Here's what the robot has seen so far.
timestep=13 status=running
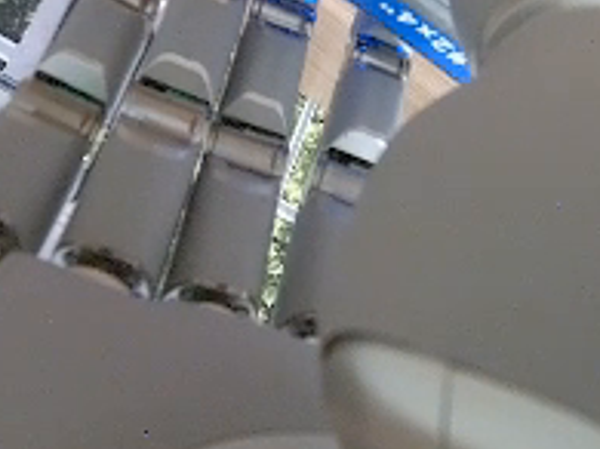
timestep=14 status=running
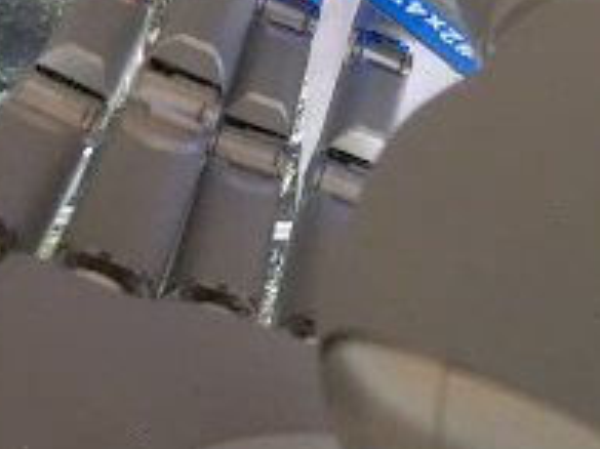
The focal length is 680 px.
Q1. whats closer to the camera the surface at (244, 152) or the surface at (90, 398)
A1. the surface at (90, 398)

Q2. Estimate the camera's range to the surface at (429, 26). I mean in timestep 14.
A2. around 130 millimetres

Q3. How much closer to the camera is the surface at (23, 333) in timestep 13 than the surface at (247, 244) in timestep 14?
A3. 56 millimetres

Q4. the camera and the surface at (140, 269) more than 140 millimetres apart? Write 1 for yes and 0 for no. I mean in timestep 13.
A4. 0

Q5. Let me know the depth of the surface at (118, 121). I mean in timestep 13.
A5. around 121 millimetres

